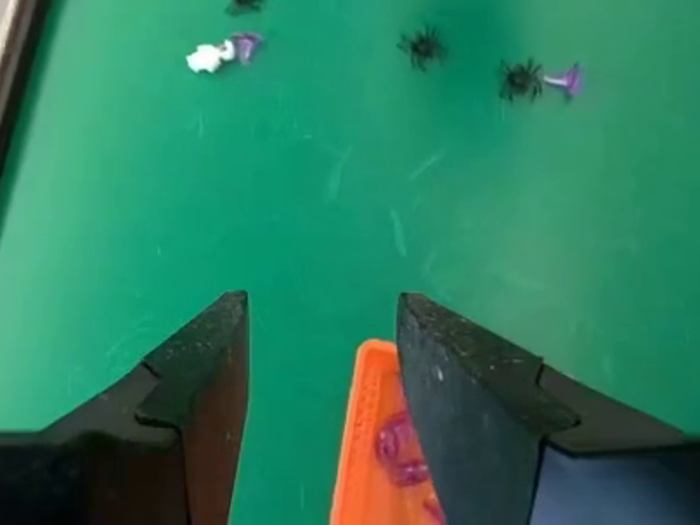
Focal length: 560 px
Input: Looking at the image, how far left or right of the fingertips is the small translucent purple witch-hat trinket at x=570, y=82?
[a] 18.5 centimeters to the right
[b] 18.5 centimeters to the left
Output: [a] 18.5 centimeters to the right
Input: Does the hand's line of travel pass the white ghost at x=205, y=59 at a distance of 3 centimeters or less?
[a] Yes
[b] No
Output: [b] No
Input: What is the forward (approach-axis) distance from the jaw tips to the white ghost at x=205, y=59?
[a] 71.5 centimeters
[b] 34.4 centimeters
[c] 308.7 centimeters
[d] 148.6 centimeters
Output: [b] 34.4 centimeters
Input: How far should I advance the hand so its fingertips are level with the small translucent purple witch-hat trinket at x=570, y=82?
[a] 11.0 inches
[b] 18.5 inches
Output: [a] 11.0 inches
